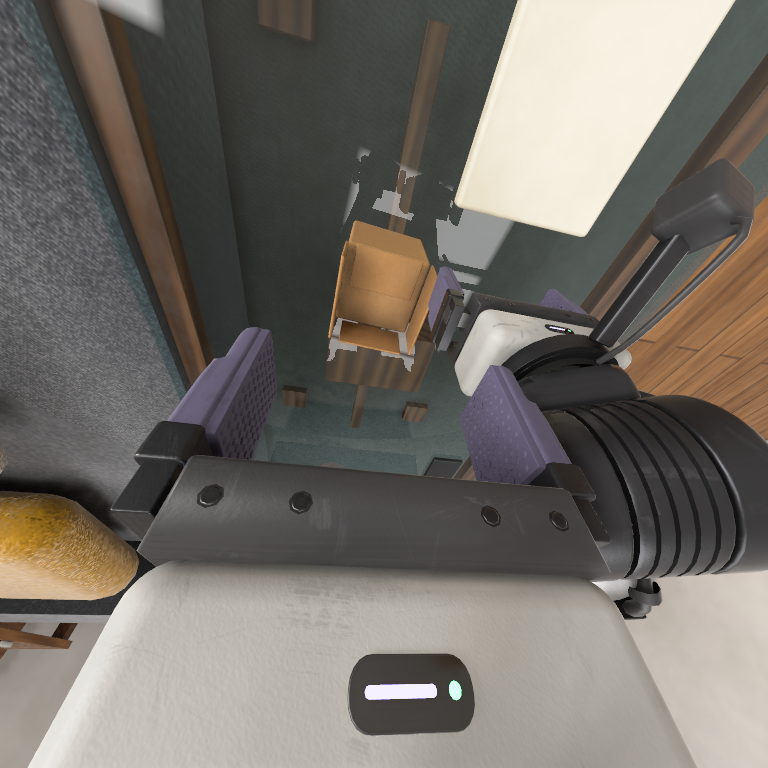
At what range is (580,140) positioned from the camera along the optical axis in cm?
31.2

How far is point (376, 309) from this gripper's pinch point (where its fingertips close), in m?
0.26

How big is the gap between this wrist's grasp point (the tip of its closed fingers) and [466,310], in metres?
0.10

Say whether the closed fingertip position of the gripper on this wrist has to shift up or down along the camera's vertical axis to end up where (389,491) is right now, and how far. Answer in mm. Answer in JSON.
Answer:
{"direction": "down", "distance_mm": 27}

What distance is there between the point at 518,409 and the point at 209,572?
10.3 cm

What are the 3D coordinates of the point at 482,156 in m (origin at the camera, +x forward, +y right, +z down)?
(0.320, 0.114, -0.263)

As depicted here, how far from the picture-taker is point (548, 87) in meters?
0.28

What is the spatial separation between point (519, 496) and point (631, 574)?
0.08 m

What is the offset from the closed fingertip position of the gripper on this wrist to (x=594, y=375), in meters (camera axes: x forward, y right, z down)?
(0.014, 0.112, -0.002)

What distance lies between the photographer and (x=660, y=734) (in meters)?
0.04

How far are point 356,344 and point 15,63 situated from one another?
1.571ft

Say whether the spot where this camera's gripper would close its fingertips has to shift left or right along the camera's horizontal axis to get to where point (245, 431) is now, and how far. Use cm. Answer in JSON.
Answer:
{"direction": "left", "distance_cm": 4.6}

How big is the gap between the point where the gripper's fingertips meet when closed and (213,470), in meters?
0.08

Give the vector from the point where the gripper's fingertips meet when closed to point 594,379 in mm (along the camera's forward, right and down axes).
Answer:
(13, 112, 0)

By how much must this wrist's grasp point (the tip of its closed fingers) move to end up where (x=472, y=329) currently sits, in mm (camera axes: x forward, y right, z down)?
(52, 61, -34)

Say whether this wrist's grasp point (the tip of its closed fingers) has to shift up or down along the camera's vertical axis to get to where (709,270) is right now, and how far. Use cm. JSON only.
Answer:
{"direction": "up", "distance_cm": 4.4}

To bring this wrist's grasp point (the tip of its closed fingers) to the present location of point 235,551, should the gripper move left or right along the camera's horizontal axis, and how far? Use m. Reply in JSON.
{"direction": "left", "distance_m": 0.024}

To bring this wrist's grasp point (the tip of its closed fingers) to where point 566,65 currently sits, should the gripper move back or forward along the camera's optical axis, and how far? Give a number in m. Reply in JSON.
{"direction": "forward", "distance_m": 0.142}

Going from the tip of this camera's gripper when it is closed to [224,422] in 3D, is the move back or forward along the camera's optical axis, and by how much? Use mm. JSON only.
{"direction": "back", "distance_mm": 53}

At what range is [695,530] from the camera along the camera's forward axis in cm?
9.1
